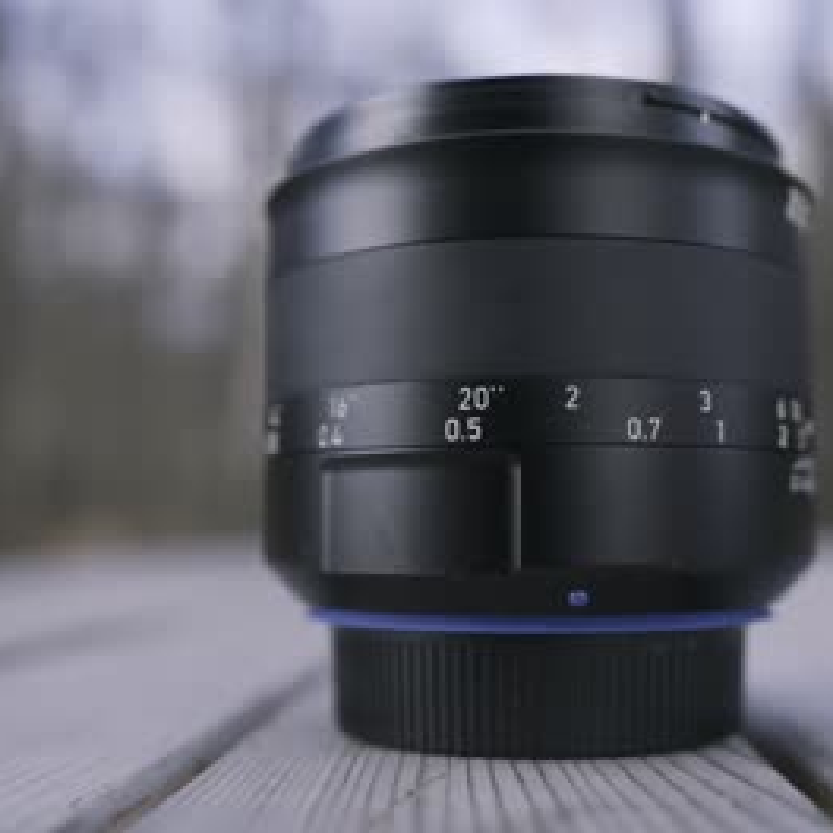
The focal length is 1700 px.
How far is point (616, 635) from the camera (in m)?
0.252
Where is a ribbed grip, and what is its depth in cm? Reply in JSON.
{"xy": [537, 692], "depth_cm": 24.7}
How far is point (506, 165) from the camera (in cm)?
24.9
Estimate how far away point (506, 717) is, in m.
0.247
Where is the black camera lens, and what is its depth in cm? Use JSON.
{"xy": [537, 411], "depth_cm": 24.2}
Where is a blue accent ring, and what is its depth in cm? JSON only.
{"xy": [537, 623], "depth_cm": 24.6}
